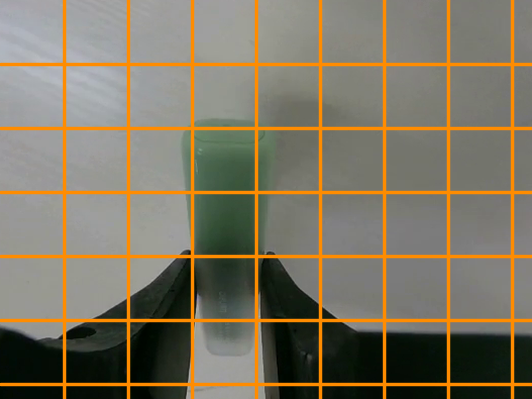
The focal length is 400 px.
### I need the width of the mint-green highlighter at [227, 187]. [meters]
0.023 m

